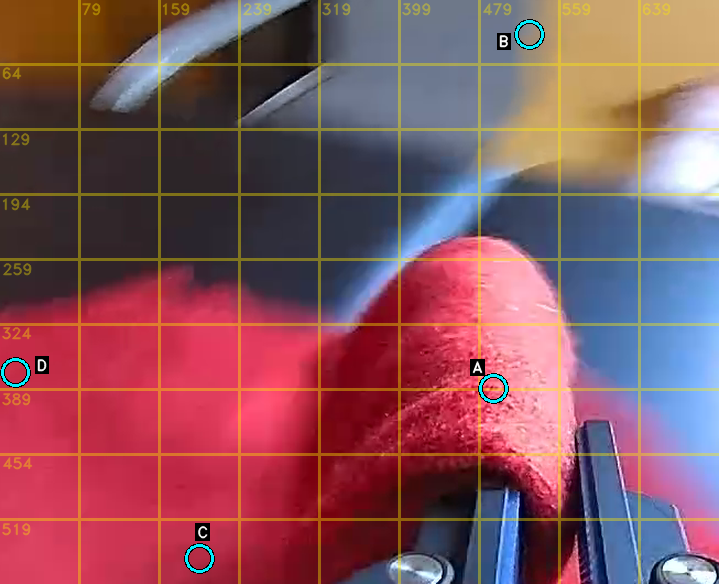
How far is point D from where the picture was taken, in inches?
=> 12.3
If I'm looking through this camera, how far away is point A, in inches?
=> 4.3
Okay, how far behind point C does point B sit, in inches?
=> 26.2
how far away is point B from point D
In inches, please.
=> 31.9
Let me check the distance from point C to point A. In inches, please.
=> 6.3
